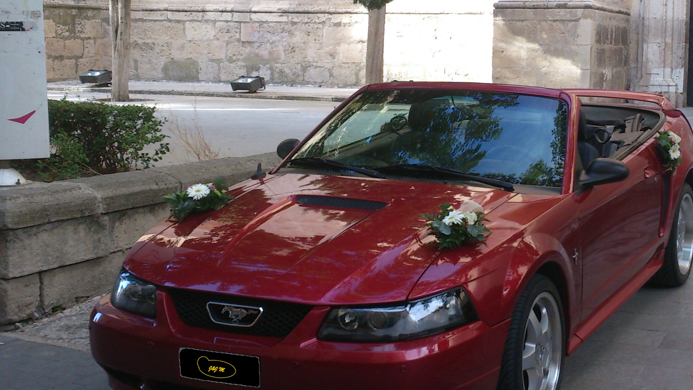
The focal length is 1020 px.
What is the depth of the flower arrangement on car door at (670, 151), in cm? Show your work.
Edge pixels: (667, 129), (670, 173)
True size ≈ 26.8 cm
Size in pixels = sqrt((670 - 667)^2 + (173 - 129)^2) = 44 px
Distance from the camera = focal length * true size / size in pixels = 1020 * 26.8 / 44 = 621.3 cm
